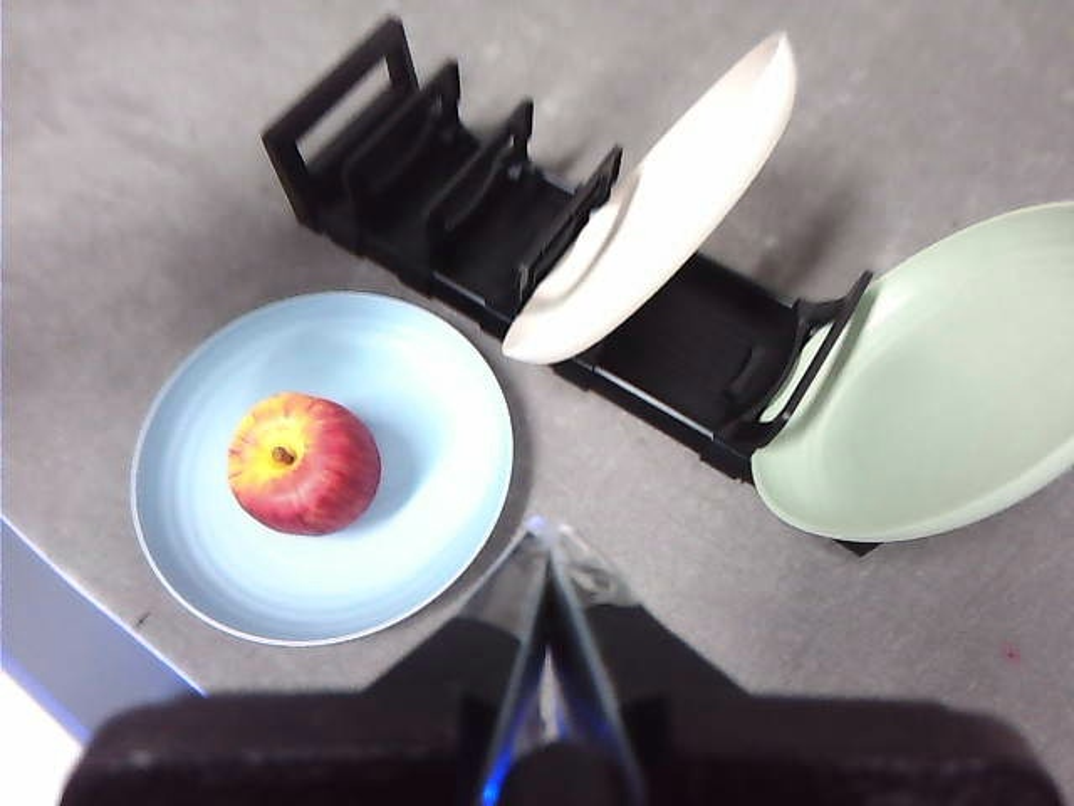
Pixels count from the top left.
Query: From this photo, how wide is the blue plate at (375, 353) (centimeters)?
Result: Roughly 19.7 centimeters.
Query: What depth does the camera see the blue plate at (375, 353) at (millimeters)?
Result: 448 millimeters or so.
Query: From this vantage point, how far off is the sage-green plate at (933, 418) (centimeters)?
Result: Estimated at 36.2 centimeters.
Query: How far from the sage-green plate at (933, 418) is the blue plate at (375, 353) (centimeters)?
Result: Close to 30.2 centimeters.
